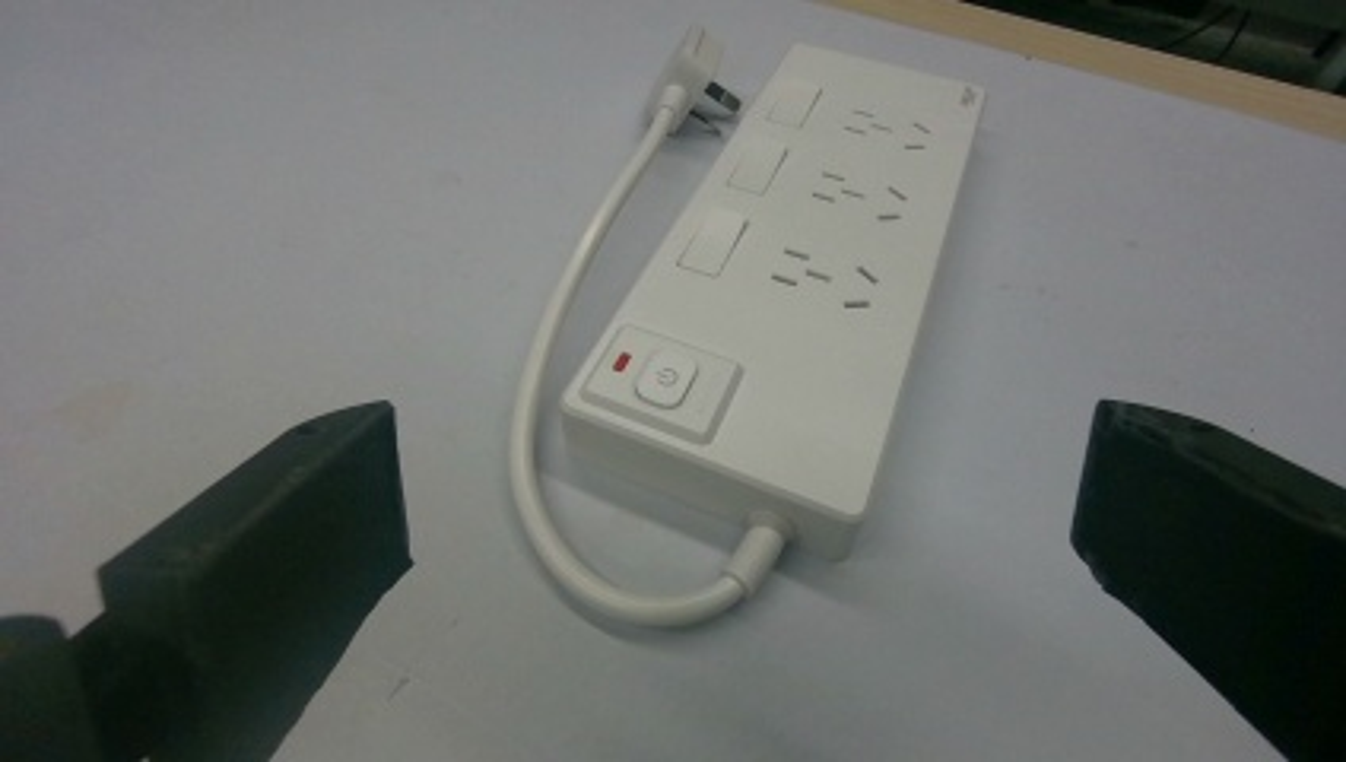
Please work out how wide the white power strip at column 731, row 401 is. around 8.3 centimeters
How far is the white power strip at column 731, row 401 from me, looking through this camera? around 18.7 centimeters
